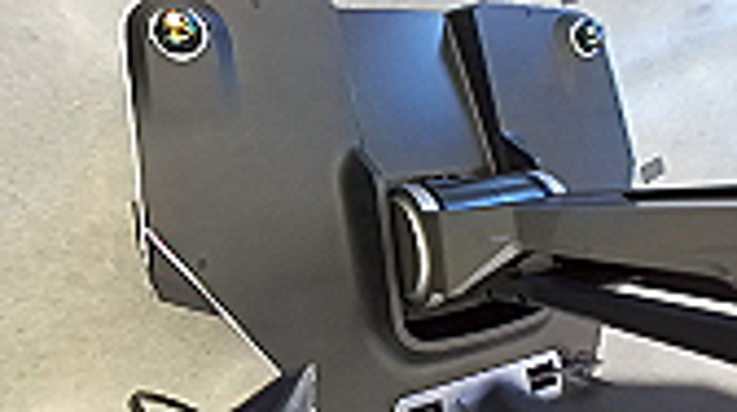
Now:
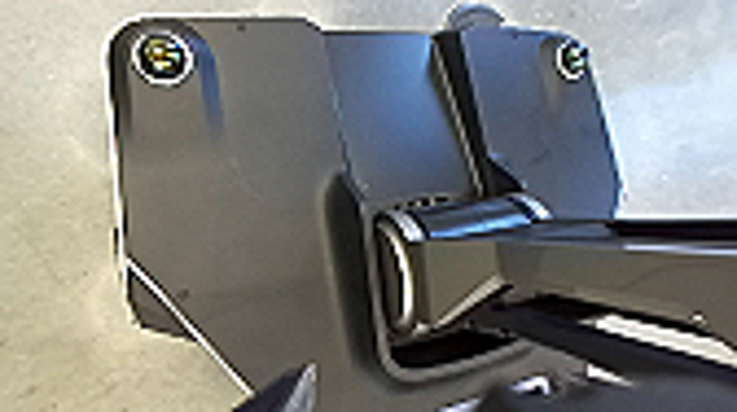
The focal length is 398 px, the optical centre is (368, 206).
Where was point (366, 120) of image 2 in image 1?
[379, 97]
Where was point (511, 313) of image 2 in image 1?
[528, 281]
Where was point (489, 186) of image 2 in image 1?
[502, 164]
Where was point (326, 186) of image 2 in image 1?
[340, 160]
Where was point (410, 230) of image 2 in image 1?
[426, 203]
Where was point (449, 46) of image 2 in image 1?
[462, 24]
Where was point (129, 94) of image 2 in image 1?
[146, 68]
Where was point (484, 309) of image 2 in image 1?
[500, 278]
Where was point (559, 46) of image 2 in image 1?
[572, 24]
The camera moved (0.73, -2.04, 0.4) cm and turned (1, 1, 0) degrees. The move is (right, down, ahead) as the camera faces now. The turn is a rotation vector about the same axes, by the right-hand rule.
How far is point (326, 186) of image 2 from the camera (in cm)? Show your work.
Match in image 1: (340, 160)
Lens distortion: small
Without the rotation = (340, 160) rotated by (-1, -1, 0) degrees = (333, 167)
Shift in y = 167 − 186 = -19 px
Pixels from centre = 167 − 206 = -39 px
Depth = (focal length × move down − pixels from centre × move ahead) / shift = (398 × (-2.04) − (-39) × 0.4) / (-19) = (-811.92 − (-15.6)) / (-19) = -796.32 / (-19) = 41.9 cm
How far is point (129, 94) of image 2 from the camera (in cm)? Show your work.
Match in image 1: (146, 68)
Lens distortion: small
Without the rotation = (146, 68) rotated by (-1, -1, 0) degrees = (138, 74)
Shift in y = 74 − 94 = -20 px
Pixels from centre = 74 − 206 = -132 px
Depth = (focal length × move down − pixels from centre × move ahead) / shift = (398 × (-2.04) − (-132) × 0.4) / (-20) = (-811.92 − (-52.8)) / (-20) = -759.12 / (-20) = 38.0 cm
